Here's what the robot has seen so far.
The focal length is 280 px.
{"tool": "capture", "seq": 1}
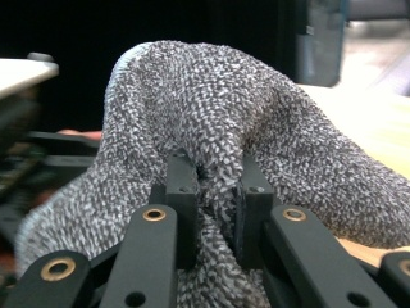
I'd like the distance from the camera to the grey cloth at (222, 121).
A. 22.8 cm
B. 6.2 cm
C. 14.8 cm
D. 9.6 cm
D
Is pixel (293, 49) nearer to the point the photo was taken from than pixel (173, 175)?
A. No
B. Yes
A
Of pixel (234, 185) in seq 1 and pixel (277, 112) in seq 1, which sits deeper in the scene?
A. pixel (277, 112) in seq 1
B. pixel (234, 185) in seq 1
A
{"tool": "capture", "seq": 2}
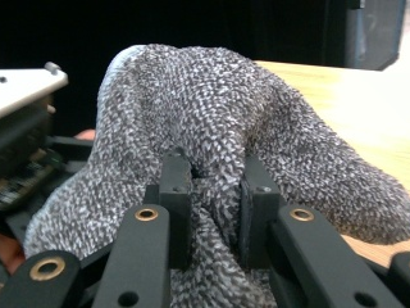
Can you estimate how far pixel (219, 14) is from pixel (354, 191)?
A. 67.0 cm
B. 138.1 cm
B
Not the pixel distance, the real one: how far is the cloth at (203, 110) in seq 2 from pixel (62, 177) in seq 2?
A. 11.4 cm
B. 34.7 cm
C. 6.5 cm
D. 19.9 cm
A
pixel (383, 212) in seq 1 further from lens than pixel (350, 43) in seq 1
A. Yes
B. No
B
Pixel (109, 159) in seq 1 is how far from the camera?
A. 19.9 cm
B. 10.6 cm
B
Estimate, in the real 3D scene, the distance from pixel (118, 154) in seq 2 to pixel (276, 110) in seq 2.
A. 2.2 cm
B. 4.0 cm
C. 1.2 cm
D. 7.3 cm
D
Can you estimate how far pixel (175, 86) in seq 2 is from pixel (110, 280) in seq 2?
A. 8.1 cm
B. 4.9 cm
A
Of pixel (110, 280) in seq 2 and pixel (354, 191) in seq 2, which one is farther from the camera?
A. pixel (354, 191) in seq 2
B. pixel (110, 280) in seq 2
A
